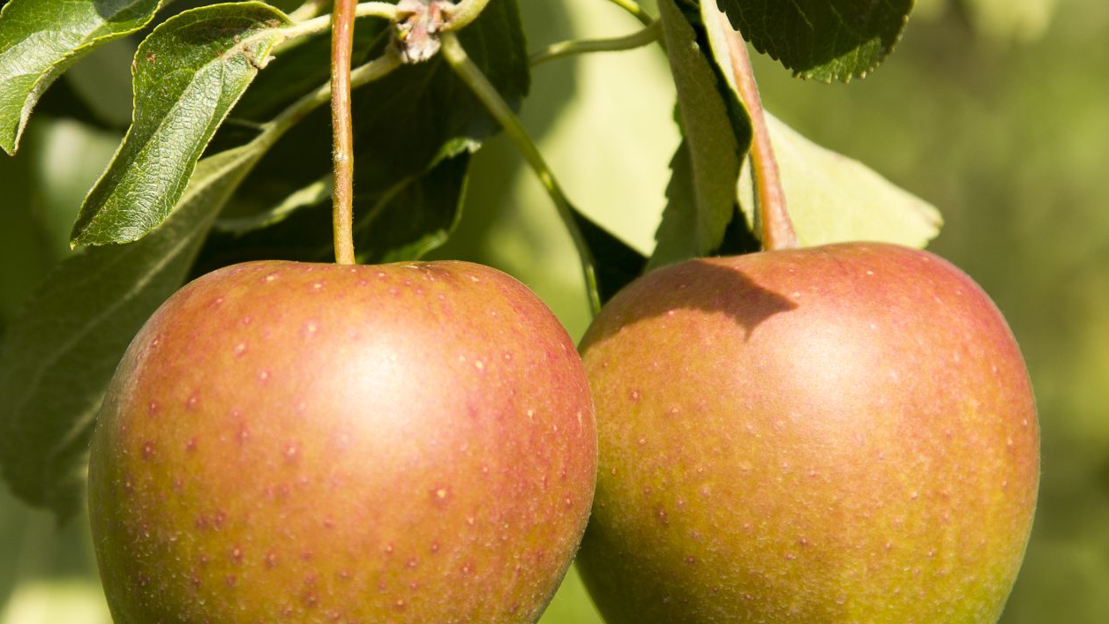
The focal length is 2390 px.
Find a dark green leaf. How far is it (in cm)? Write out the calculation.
Pixel: (93, 336)
Edges: (4, 477), (244, 146)
Size in pixels = sqrt((244 - 4)^2 + (477 - 146)^2) = 409 px
Real size ≈ 6.0 cm
Depth = focal length * real size / size in pixels = 2390 * 6.0 / 409 = 35.1 cm
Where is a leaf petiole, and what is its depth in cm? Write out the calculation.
Pixel: (599, 45)
Edges: (530, 57), (663, 31)
Size in pixels = sqrt((663 - 530)^2 + (57 - 31)^2) = 136 px
Real size ≈ 2.0 cm
Depth = focal length * real size / size in pixels = 2390 * 2.0 / 136 = 35.1 cm
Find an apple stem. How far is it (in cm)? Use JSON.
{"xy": [343, 93], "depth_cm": 30.2}
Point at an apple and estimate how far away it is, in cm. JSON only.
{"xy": [807, 499], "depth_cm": 30.5}
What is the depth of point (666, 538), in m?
0.311
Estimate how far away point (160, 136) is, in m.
0.304
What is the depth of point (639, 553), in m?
0.316
